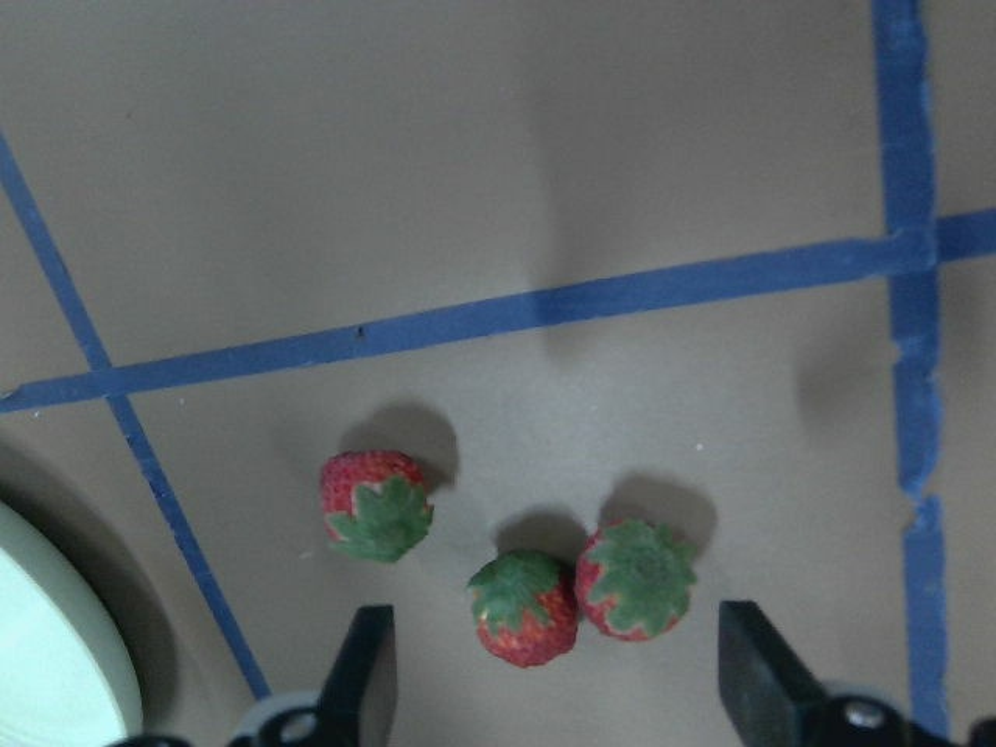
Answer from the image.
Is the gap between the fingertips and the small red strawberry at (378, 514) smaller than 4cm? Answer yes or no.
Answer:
no
